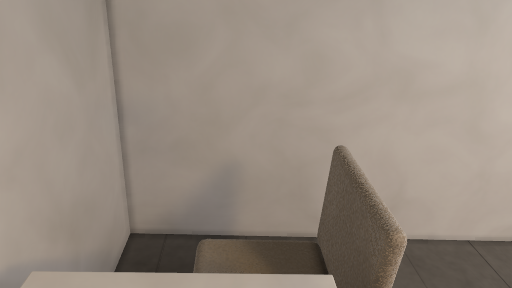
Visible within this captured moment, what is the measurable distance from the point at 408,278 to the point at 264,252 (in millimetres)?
1026

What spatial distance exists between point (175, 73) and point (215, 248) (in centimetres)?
80.4

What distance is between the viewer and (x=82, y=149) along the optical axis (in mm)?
1221

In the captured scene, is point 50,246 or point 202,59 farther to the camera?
point 202,59

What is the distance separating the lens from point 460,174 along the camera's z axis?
6.054ft

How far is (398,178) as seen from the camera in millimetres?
1834

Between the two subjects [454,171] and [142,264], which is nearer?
[142,264]

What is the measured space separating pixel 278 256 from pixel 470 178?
1342mm

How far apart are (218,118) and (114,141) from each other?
490mm

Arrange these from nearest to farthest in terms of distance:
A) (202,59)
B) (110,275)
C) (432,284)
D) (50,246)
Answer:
(110,275), (50,246), (202,59), (432,284)

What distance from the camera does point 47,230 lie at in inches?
39.50

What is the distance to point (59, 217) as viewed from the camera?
1.07 m

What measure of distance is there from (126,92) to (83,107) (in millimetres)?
349

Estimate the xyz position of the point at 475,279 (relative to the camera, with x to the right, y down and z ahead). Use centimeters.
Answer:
(115.1, 71.1, 177.2)

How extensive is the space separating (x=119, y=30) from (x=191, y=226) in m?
1.07

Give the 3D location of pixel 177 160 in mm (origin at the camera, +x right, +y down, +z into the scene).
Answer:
(-397, 84, 1711)

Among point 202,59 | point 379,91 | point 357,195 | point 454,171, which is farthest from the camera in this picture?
point 454,171

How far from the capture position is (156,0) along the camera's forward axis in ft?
4.55

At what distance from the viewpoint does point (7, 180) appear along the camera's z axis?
81.0 centimetres

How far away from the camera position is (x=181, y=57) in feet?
4.89

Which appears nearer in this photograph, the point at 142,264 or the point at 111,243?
the point at 111,243

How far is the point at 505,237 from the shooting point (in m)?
2.06

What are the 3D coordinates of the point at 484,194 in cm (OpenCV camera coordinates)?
(129.4, 28.6, 191.4)
